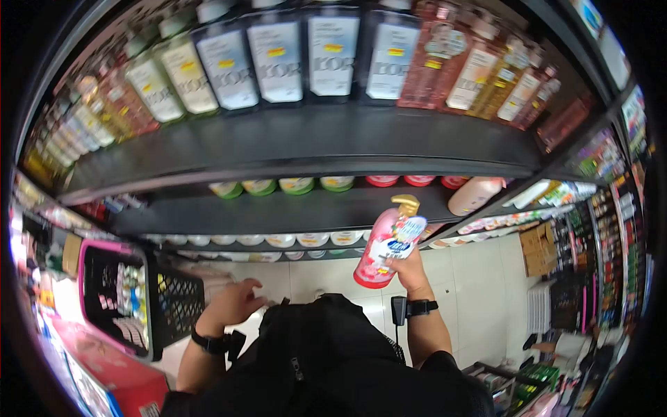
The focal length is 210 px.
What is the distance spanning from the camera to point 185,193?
1.846 ft

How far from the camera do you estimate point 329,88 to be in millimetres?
287

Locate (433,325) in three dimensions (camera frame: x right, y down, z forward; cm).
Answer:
(21.4, 26.1, 37.2)

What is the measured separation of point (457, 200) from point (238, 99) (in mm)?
610

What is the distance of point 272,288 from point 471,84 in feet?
4.383

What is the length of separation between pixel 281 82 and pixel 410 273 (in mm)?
431

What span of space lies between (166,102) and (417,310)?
635 mm

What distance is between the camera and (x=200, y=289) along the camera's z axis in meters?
0.748

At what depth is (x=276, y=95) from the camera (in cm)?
28.3

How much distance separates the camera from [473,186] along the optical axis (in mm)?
489

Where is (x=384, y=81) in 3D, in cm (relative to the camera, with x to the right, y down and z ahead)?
(7.4, -18.5, 27.5)

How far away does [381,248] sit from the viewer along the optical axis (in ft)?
1.394

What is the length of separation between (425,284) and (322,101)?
42.6cm

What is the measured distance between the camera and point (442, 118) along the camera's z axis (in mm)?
336

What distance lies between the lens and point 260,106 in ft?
1.000

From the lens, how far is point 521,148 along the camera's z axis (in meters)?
0.353

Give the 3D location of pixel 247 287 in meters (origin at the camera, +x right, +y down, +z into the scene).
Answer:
(-0.172, 0.163, 0.376)
